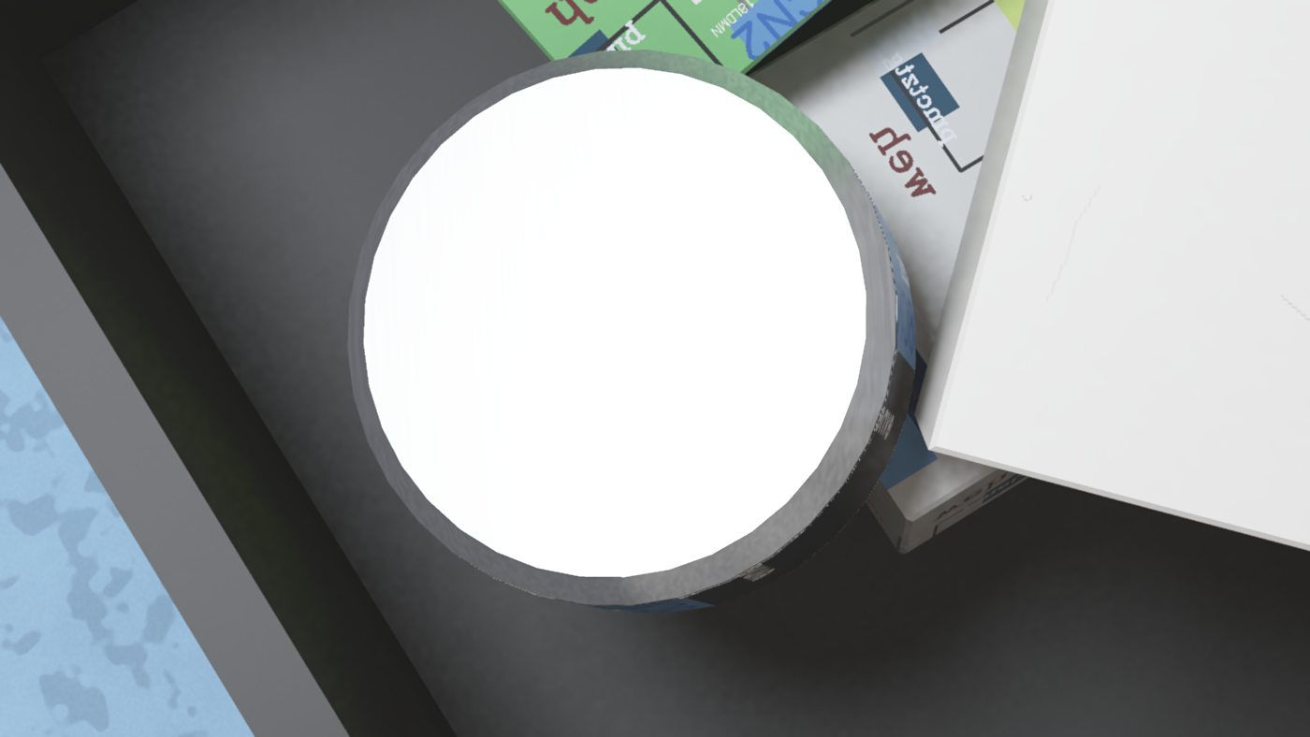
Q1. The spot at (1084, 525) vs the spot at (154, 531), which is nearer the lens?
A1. the spot at (154, 531)

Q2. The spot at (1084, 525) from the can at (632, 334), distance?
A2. about 0.180 m

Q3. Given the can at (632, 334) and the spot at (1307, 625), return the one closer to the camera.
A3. the can at (632, 334)

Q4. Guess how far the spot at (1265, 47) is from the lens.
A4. about 0.336 m

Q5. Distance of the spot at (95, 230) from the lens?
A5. about 0.439 m

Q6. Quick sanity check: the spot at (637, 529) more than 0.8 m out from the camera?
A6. nope

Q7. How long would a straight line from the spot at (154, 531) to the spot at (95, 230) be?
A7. about 0.094 m

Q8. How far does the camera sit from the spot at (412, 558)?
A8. about 0.527 m

